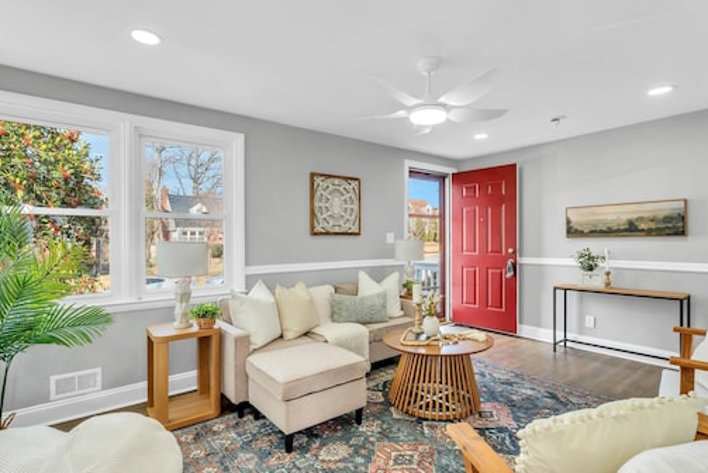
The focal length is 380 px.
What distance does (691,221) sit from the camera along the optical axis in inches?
147

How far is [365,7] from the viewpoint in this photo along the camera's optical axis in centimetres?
197

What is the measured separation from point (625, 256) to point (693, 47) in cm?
235

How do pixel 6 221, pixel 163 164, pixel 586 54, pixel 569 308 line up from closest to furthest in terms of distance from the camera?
1. pixel 6 221
2. pixel 586 54
3. pixel 163 164
4. pixel 569 308

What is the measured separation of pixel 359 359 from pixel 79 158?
2.57 m

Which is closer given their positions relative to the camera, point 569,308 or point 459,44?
point 459,44

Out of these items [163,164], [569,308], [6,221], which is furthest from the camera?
[569,308]

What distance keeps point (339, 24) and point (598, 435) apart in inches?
84.5

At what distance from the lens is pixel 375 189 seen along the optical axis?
15.3 feet

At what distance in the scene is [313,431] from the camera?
8.17 feet

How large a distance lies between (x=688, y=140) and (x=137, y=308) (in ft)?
17.0

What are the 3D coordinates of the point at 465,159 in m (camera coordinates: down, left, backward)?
(-1.11, -1.61, -5.60)

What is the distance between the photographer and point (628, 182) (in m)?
4.10

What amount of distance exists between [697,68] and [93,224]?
4.54 meters

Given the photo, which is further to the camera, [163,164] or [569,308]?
[569,308]

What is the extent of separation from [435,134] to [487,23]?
7.14 ft

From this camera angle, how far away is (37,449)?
1.71 m

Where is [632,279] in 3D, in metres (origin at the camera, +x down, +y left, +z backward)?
(0.46, -2.94, -4.08)

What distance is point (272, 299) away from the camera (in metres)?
3.09

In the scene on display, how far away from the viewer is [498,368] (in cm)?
370

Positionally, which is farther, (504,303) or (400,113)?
(504,303)

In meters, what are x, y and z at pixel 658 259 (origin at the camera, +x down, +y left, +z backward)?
(0.24, -3.07, -3.92)

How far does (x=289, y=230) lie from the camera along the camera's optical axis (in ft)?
12.8
